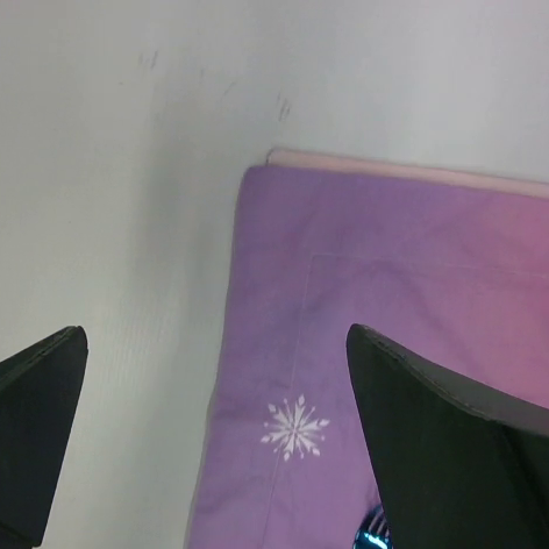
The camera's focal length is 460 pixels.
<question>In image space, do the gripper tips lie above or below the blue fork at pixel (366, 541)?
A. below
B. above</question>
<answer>B.</answer>
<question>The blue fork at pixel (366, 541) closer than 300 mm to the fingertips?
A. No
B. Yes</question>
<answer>B.</answer>
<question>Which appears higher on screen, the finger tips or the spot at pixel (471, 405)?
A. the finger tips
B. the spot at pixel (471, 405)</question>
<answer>A.</answer>
